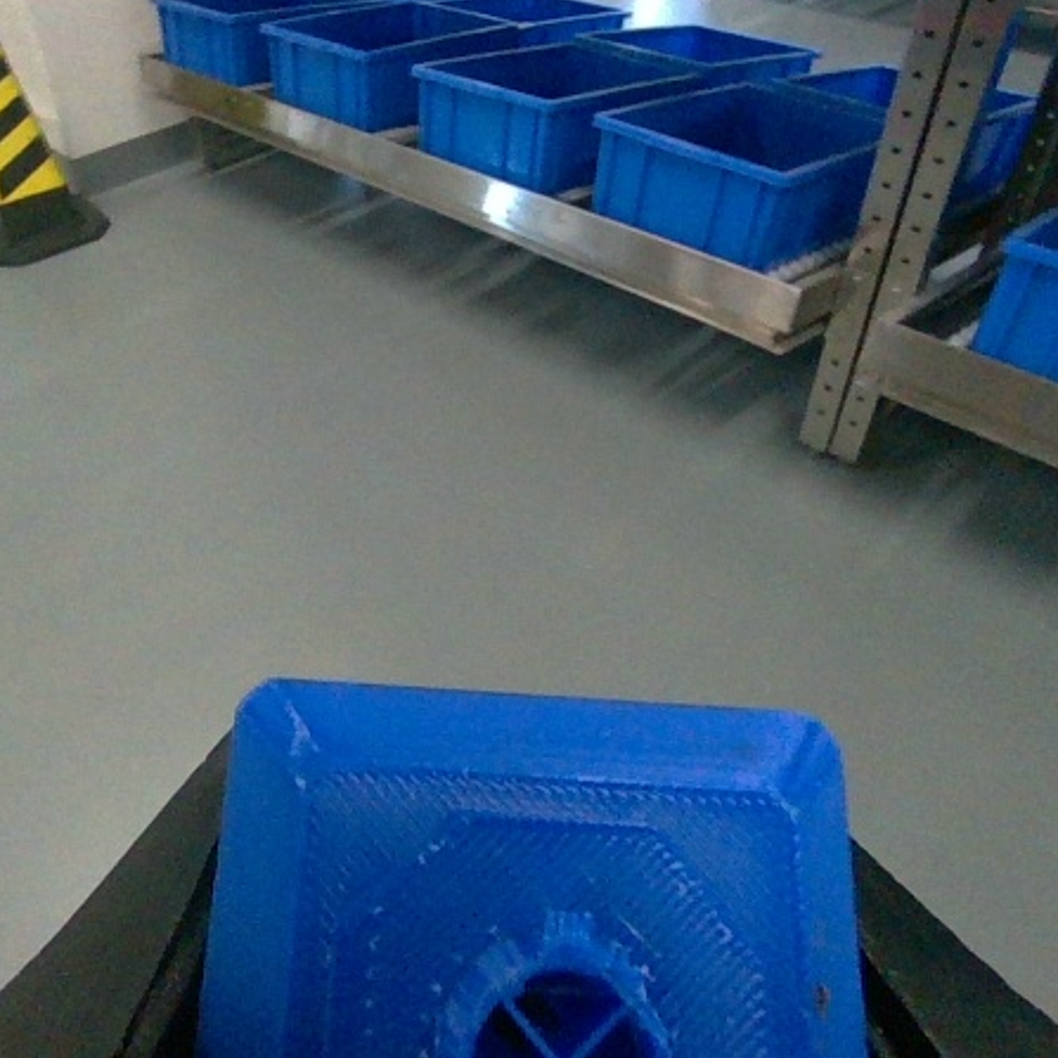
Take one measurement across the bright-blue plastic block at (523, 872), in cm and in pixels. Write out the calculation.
Real size ≈ 4.5 cm
Endpoints: (216, 872), (853, 872)
Apparent size = 853 - 216 = 637 px
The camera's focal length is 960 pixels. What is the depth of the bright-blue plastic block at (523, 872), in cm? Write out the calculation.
Distance from the camera = focal length × real size / apparent size = 960 × 4.5 / 637 = 6.8 cm
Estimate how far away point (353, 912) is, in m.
0.063
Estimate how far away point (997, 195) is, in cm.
188.7
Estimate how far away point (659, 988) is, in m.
0.061
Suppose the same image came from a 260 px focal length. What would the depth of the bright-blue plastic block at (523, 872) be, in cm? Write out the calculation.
Distance from the camera = focal length × real size / apparent size = 260 × 4.5 / 637 = 1.8 cm
